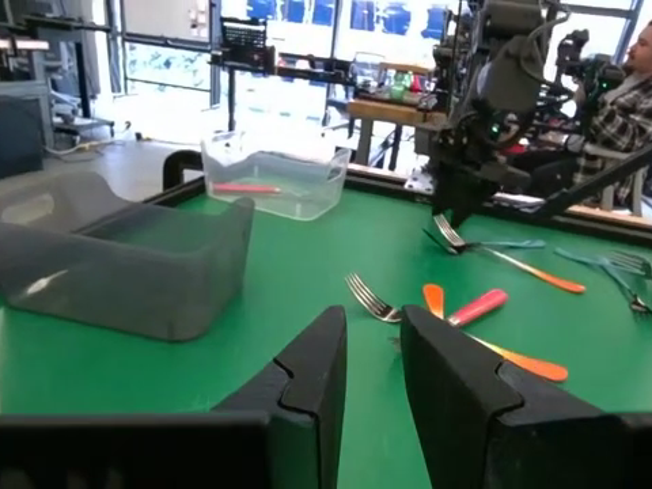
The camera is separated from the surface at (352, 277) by 47.1 cm.
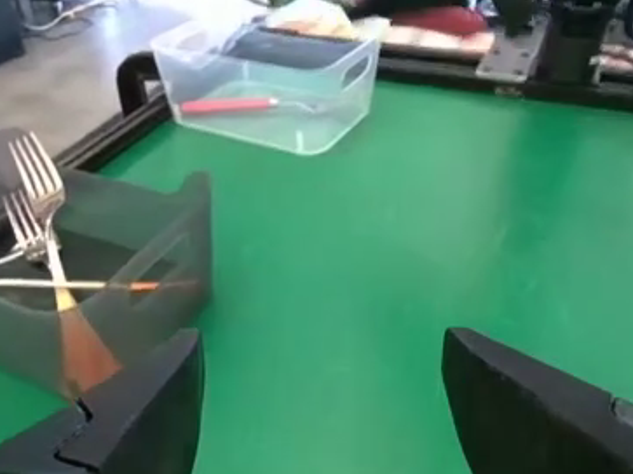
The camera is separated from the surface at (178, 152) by 52.9 cm.
